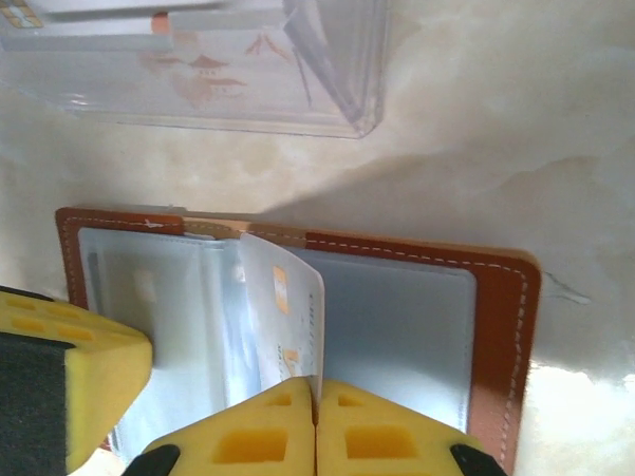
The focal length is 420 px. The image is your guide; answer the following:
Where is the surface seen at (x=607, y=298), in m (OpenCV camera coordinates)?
(0.066, 0.014, 0.094)

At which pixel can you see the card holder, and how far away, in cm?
(501, 323), 10.3 cm

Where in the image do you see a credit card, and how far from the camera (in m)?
(293, 312), 0.098 m

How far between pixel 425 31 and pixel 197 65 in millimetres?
61

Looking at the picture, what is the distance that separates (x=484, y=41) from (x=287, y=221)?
0.066 metres

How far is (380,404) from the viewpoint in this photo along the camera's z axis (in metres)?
0.076

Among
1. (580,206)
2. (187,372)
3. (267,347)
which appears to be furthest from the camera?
(187,372)

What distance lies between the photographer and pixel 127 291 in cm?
14.4

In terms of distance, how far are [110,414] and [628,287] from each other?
140 mm

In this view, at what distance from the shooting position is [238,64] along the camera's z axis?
0.113 metres

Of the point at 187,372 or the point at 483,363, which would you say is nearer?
the point at 483,363

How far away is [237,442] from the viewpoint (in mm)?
70

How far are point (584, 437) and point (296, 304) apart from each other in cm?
8.1

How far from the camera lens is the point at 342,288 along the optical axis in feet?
0.380

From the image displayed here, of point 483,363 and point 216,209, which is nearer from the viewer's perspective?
point 483,363

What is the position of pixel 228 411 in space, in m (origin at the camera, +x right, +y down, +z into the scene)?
(-0.016, 0.031, 0.074)

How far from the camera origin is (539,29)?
0.288 ft

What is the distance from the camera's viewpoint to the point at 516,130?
9.4 centimetres

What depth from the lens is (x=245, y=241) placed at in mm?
120
